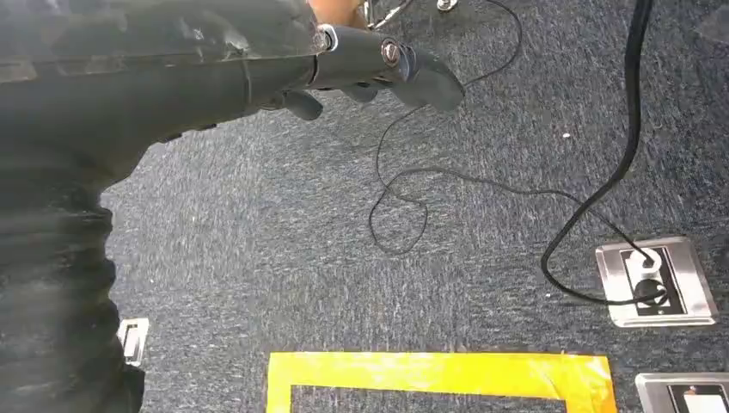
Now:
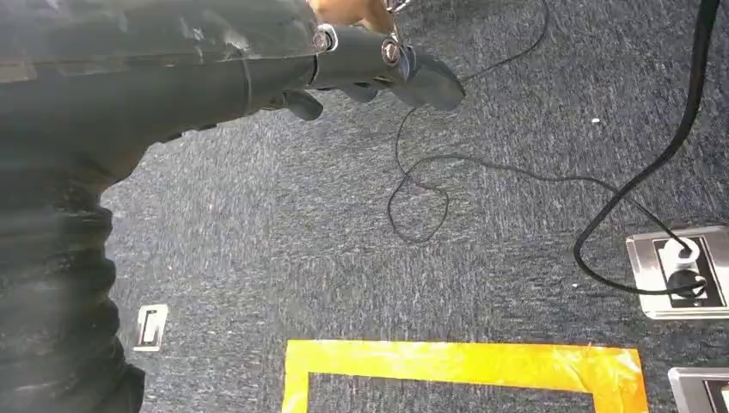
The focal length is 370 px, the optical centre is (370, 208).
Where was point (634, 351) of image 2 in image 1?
[604, 358]
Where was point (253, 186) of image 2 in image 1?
[236, 198]
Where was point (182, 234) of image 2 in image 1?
[164, 246]
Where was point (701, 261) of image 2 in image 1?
[663, 270]
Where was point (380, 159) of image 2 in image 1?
[361, 172]
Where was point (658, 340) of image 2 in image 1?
[626, 347]
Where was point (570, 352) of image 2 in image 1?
[544, 360]
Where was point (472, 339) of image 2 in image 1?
[451, 349]
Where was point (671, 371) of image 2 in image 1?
[638, 377]
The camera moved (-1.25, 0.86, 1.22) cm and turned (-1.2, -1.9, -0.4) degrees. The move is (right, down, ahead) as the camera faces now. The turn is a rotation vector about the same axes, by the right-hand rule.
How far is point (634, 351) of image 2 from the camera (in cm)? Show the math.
Same point in image 1: (604, 358)
Lens distortion: small
Without the rotation = (604, 358) rotated by (1.2, 1.9, 0.4) degrees = (618, 354)
Shift in x = 618 - 634 = -16 px
Pixels from centre = 618 - 370 = 248 px
Depth = (focal length * move right - pixels from centre * move ahead) / shift = (370 * (-1.25) - 248 * 1.22) / (-16) = (-462.5 - 302.56) / (-16) = -765.06 / (-16) = 47.8 cm
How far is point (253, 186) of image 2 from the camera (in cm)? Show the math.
Same point in image 1: (236, 198)
Lens distortion: small
Without the rotation = (236, 198) rotated by (1.2, 1.9, 0.4) degrees = (250, 190)
Shift in y = 190 - 186 = 4 px, too small to triangulate
Depth: about 95.1 cm
